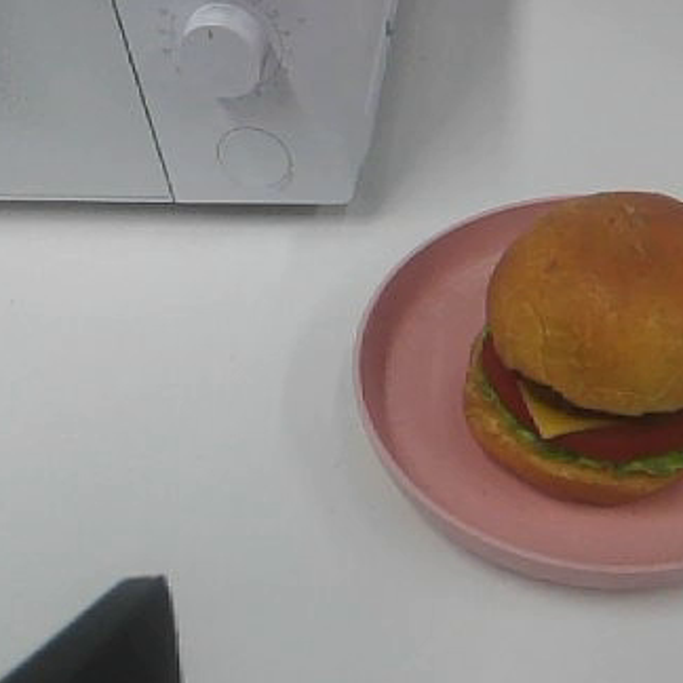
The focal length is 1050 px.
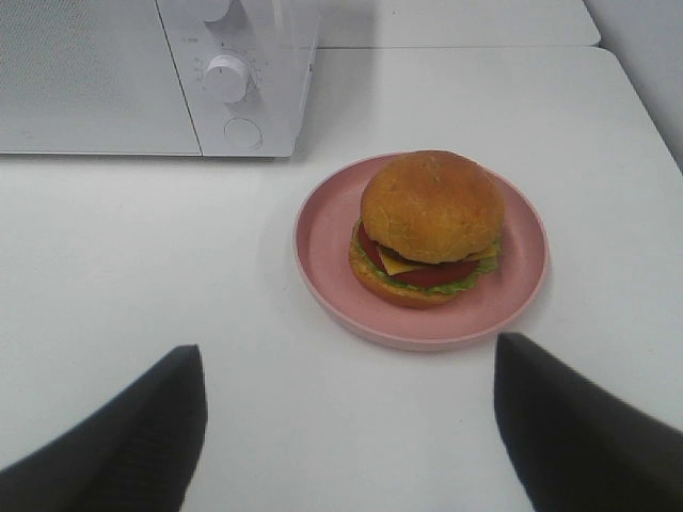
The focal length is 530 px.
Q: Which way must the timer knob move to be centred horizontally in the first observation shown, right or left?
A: right
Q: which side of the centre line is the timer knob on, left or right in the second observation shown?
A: left
